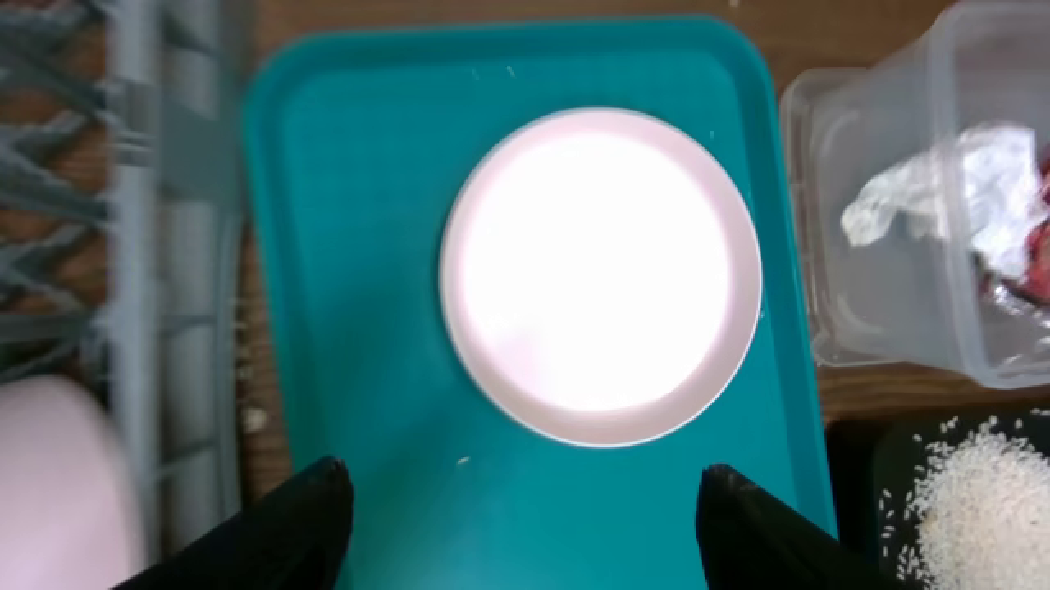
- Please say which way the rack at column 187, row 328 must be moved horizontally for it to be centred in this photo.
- right
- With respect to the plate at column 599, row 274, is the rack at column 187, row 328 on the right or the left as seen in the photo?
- left
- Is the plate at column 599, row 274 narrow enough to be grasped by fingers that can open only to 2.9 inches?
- no
